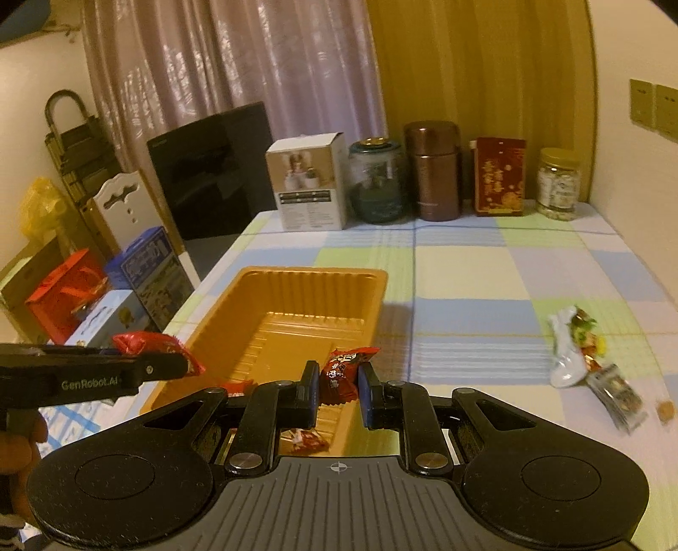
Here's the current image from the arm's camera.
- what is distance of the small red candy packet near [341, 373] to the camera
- 13.4 cm
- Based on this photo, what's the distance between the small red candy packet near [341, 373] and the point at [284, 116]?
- 156.9 cm
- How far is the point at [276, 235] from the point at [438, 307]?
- 39.3 cm
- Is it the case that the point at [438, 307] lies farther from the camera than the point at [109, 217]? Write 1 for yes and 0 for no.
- 0
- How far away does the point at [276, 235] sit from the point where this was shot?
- 66.9 cm
